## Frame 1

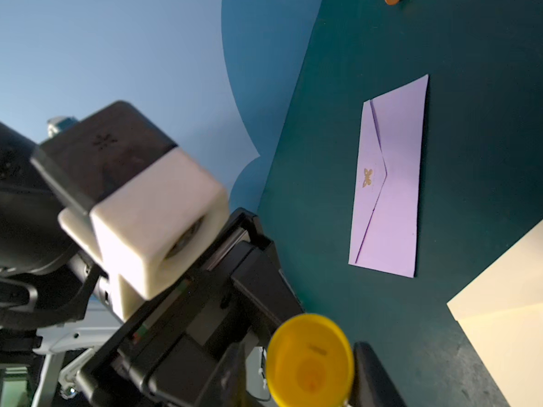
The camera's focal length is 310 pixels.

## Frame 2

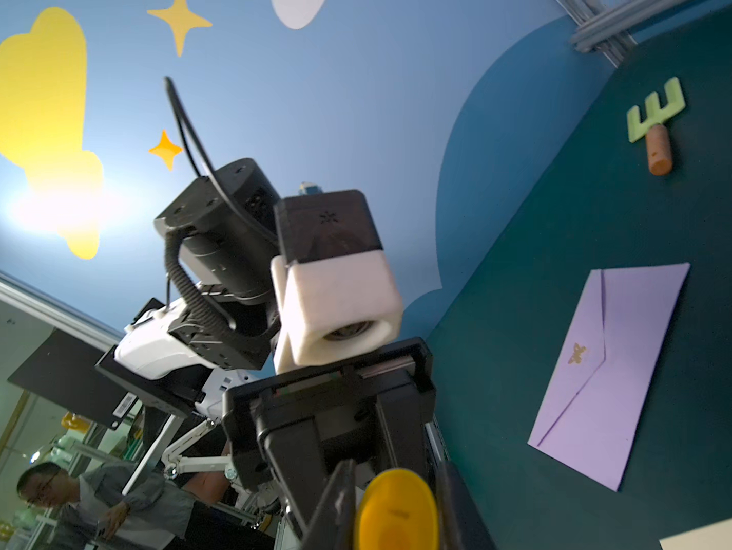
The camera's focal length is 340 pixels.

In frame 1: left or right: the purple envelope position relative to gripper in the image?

right

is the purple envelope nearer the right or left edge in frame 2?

right

